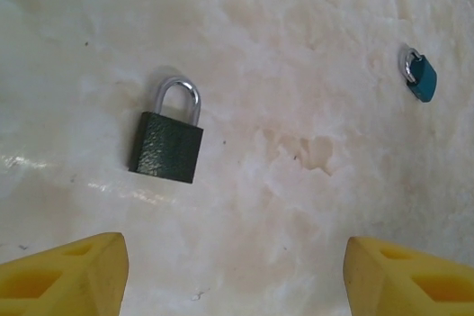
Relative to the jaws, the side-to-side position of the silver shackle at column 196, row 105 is 0.8 in to the left.
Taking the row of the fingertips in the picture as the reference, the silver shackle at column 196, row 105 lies above it.
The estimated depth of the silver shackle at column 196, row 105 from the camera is 7.2 in.
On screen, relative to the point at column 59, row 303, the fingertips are higher.
